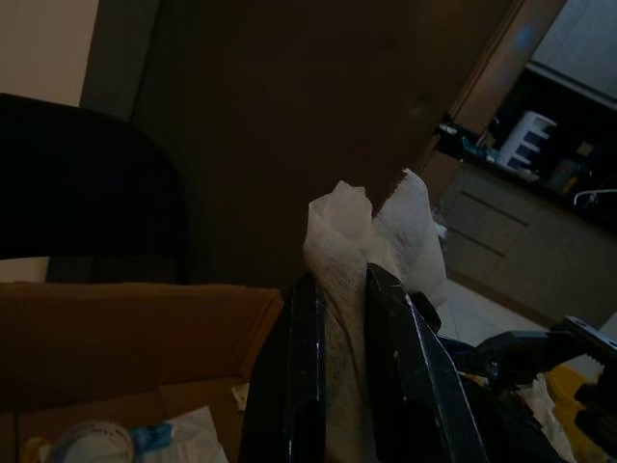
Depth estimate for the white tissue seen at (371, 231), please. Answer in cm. ~11.0 cm.
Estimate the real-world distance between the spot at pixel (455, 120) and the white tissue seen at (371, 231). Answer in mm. ~576 mm.
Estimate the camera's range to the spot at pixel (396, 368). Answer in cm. ~6.9 cm.
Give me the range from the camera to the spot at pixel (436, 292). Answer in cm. ~13.2 cm.
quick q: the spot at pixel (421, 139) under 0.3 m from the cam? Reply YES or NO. NO.
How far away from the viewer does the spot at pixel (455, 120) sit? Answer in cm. ~61.8 cm.
